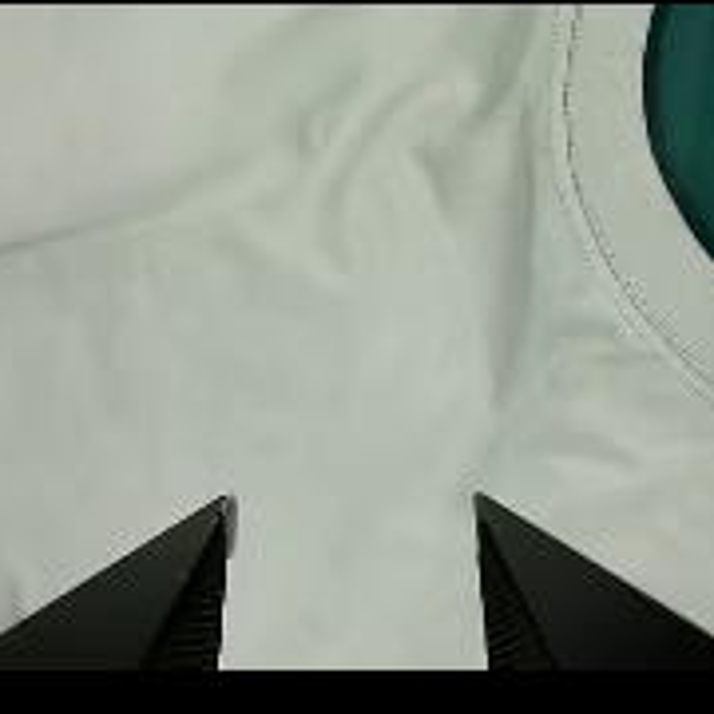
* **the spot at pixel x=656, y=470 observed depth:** 32 centimetres.
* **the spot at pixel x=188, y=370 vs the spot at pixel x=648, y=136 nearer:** The spot at pixel x=648, y=136.
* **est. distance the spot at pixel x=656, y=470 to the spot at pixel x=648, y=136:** 11 centimetres.
